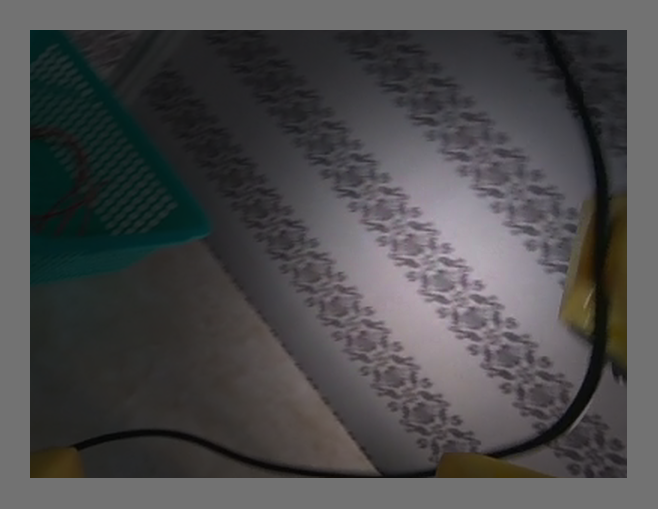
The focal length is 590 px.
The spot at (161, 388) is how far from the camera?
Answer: 54.2 cm
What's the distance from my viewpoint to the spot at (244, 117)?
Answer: 84.5 cm
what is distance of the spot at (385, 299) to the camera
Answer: 79.9 cm
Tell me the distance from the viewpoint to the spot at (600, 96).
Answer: 69.7 cm
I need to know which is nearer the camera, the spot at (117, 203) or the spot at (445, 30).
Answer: the spot at (117, 203)
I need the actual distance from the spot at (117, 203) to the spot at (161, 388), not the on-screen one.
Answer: 21.0 cm
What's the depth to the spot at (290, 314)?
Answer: 84.4 cm
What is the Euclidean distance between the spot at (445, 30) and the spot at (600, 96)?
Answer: 19.2 cm
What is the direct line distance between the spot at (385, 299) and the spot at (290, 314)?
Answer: 13.9 cm
